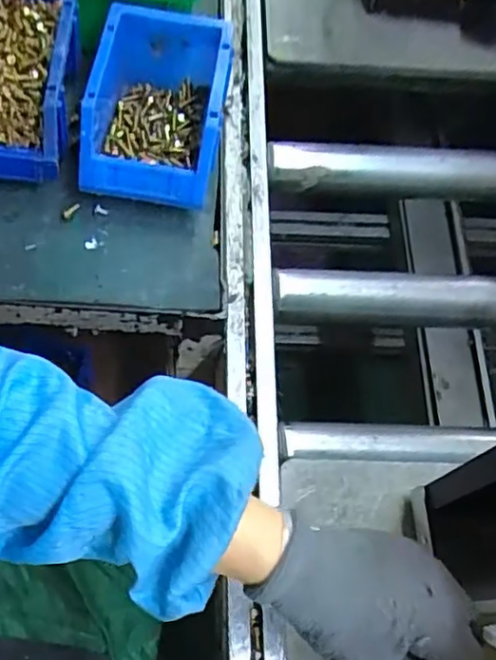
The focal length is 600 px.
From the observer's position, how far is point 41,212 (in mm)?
513

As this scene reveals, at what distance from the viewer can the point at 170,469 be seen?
1.032 feet

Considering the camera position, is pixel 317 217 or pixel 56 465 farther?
pixel 317 217

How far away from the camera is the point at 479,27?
0.728m

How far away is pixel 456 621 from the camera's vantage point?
29.5cm

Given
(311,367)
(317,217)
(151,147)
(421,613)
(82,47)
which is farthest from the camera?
(311,367)

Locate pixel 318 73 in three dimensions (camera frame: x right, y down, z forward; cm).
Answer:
(7.1, -27.3, 71.7)

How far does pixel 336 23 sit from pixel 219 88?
1.026 feet

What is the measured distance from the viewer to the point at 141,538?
0.281 m

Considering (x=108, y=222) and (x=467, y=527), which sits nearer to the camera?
(x=467, y=527)

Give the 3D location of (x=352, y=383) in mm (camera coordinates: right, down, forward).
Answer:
(220, 121, 1335)

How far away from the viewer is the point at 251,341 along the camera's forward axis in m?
0.532

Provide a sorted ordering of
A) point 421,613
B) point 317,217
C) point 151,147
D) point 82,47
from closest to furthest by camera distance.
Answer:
1. point 421,613
2. point 151,147
3. point 82,47
4. point 317,217

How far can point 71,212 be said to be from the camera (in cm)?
51.8

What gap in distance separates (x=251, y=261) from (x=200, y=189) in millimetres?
78

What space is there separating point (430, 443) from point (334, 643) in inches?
10.05

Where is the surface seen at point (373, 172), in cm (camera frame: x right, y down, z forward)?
(12.4, -15.7, 67.0)

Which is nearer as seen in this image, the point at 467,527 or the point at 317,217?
the point at 467,527

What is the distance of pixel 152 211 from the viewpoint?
52.6cm

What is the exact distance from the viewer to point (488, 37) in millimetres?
739

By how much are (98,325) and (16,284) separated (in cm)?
7.4

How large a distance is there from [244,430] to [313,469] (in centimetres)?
15.6

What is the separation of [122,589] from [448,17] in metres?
0.681
